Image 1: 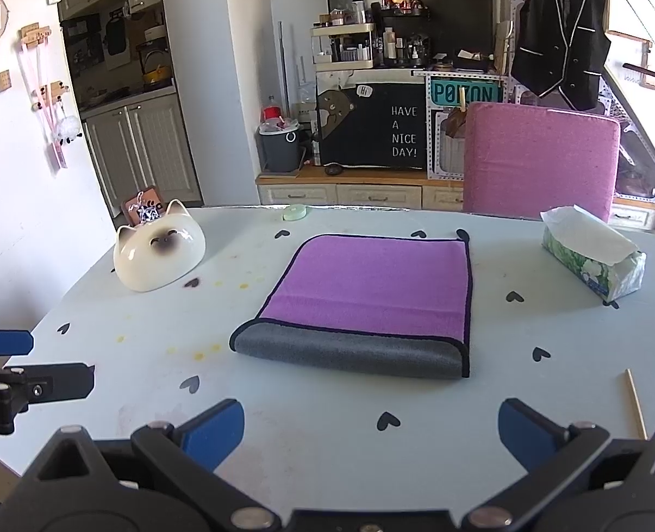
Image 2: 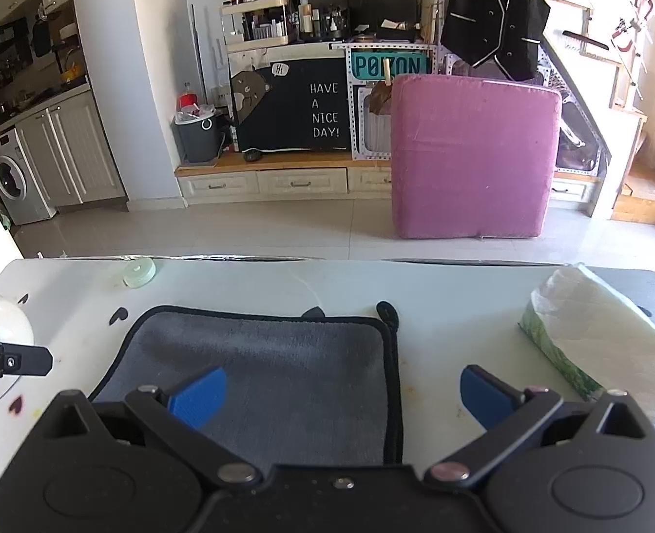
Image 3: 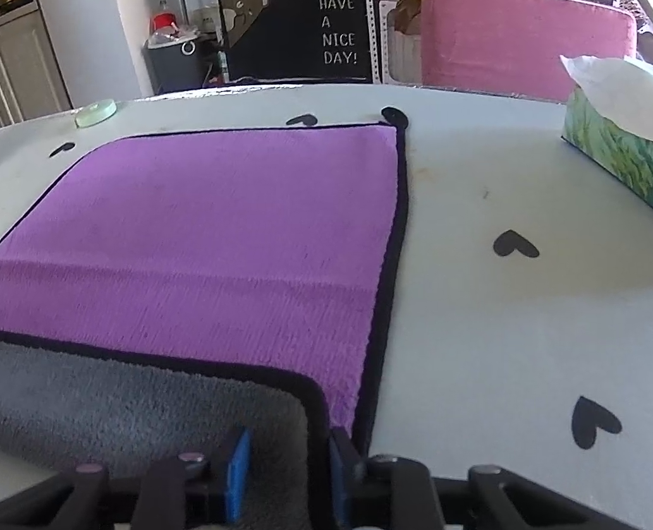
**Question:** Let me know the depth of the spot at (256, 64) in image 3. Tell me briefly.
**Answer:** 6.2 feet from the camera.

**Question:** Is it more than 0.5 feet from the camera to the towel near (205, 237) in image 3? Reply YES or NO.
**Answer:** YES

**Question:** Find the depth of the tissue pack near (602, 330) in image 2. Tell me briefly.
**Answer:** Looks like 0.8 feet.

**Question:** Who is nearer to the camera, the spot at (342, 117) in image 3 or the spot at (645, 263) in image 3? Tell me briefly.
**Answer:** That's the spot at (645, 263) in image 3.

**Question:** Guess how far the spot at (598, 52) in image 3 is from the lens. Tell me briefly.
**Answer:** It's about 4.2 feet away.

